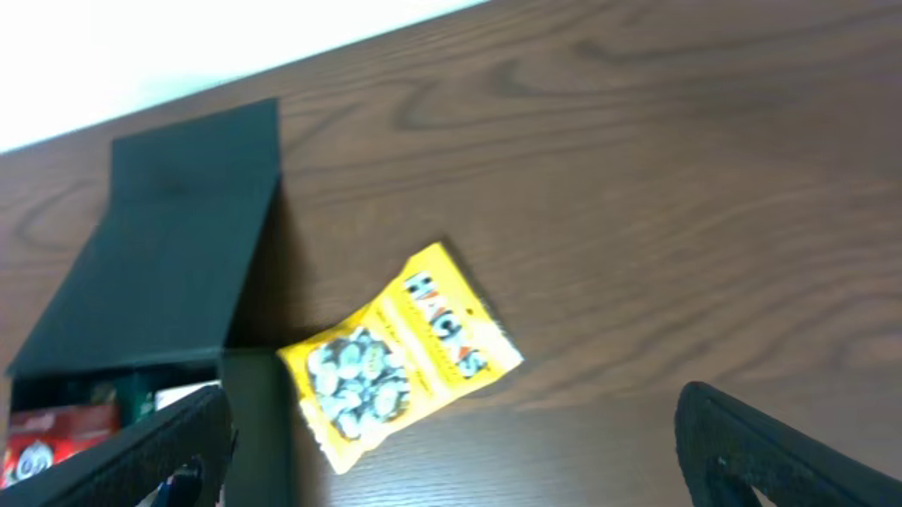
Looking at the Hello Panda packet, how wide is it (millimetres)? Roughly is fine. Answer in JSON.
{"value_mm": 98}

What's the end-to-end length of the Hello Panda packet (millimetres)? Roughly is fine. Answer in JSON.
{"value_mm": 168}

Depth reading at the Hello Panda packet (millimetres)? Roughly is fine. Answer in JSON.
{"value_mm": 345}

